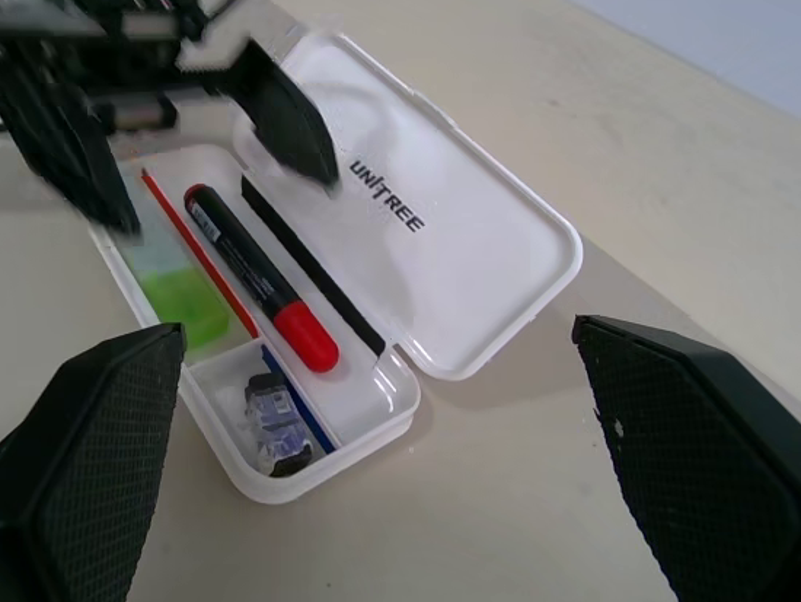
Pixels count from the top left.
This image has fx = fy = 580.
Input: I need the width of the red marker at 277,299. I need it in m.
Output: 0.018 meters
